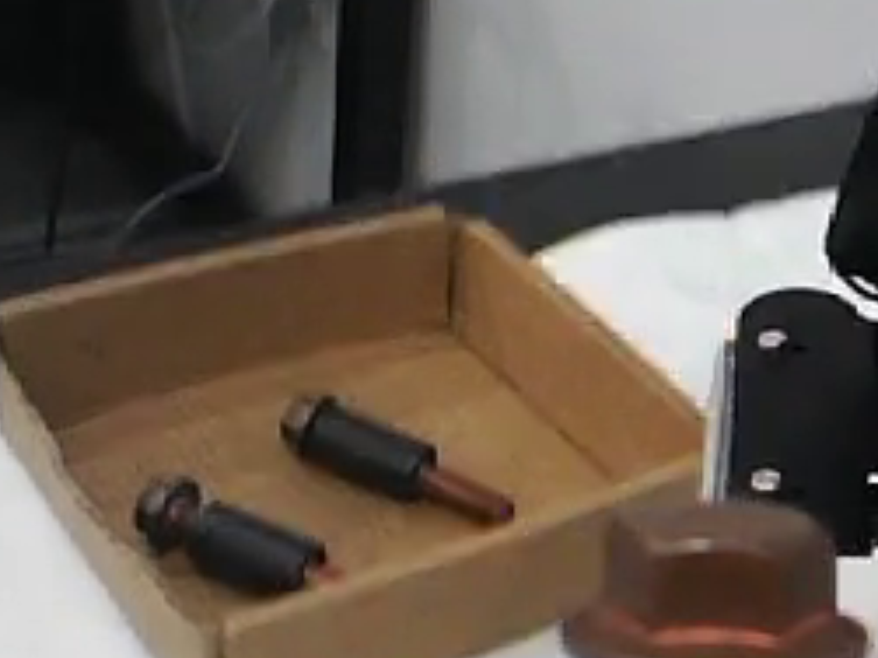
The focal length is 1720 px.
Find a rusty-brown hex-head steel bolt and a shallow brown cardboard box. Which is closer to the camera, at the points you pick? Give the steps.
Rusty-brown hex-head steel bolt: pixel (704, 628), depth ~ 10.6 cm
Shallow brown cardboard box: pixel (428, 621), depth ~ 43.7 cm
Compare the depths: 10.6 < 43.7
Closer: rusty-brown hex-head steel bolt
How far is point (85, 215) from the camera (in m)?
1.982
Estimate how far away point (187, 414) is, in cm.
52.8
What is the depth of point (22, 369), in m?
0.498
